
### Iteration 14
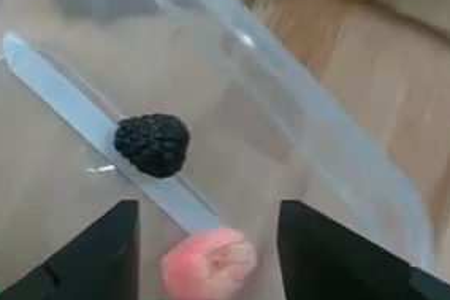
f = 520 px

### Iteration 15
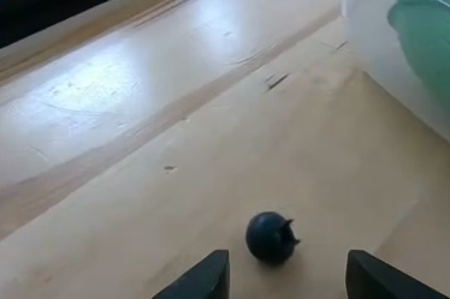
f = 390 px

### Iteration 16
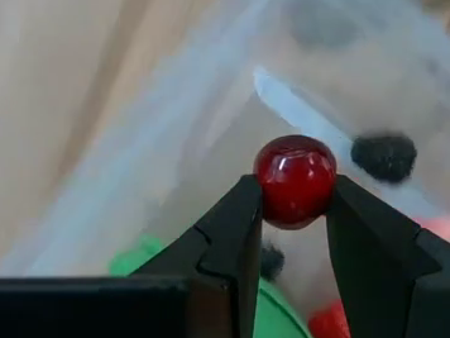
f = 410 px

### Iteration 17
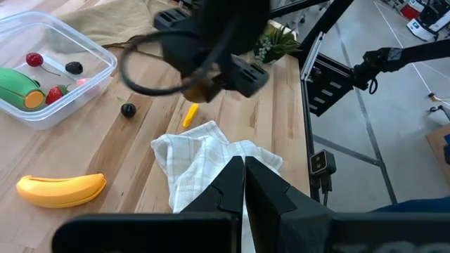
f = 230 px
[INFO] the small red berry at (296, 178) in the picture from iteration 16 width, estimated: 2 cm
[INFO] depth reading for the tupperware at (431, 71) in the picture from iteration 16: 19 cm
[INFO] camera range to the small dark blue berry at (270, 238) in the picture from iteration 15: 12 cm
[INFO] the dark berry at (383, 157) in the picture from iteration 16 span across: 3 cm
